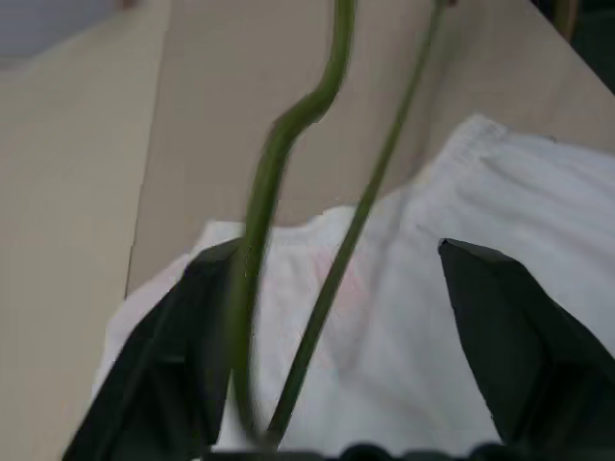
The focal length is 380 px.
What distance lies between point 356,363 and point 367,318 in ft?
0.080

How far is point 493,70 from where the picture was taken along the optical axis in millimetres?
282

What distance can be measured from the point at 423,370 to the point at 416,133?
0.559 ft

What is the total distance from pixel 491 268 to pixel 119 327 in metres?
0.228

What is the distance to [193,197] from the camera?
33.6 centimetres

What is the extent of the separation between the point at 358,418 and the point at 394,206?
0.406ft

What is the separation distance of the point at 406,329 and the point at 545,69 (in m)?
0.215

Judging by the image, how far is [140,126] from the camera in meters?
0.435

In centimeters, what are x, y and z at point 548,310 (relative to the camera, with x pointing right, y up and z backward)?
(4.5, -1.5, -6.9)

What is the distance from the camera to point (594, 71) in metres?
0.259

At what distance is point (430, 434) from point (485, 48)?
281mm

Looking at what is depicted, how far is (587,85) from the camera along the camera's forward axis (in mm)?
247

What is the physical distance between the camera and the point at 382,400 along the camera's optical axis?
18.7 centimetres

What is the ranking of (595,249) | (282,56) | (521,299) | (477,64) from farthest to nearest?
(282,56)
(477,64)
(595,249)
(521,299)

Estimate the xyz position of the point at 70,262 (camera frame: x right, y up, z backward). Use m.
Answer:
(-0.223, -0.030, -0.360)

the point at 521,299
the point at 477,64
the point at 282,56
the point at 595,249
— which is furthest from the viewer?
the point at 282,56

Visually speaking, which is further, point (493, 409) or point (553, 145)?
point (553, 145)

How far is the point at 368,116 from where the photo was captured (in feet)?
0.994

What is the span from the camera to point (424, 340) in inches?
7.54

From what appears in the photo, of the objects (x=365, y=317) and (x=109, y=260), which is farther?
(x=109, y=260)

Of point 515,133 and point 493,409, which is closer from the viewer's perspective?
point 493,409

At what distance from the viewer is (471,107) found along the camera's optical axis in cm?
27.3

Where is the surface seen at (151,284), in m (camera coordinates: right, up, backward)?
(-0.102, -0.036, -0.252)
